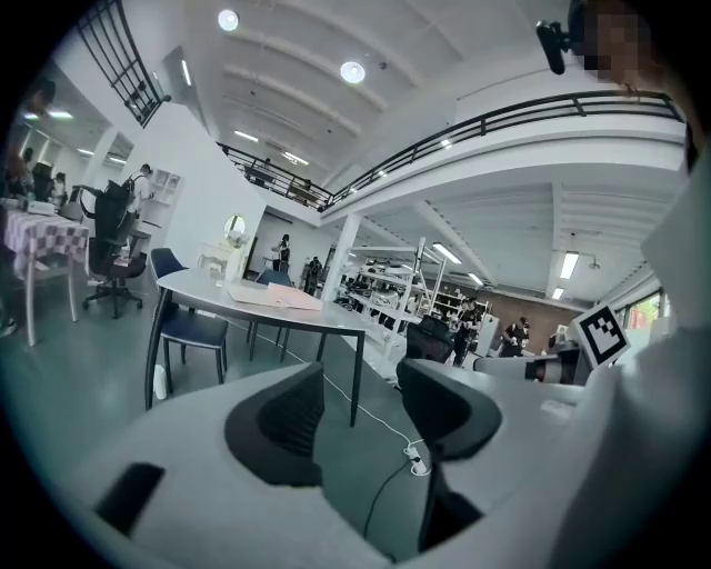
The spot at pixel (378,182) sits 275.3 centimeters from the camera.
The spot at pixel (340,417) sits 102.2 centimeters from the camera.
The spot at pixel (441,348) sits 141.3 centimeters from the camera.
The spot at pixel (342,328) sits 87.2 centimeters from the camera.
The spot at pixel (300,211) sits 511.2 centimeters from the camera.
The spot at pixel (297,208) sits 503.1 centimeters from the camera.
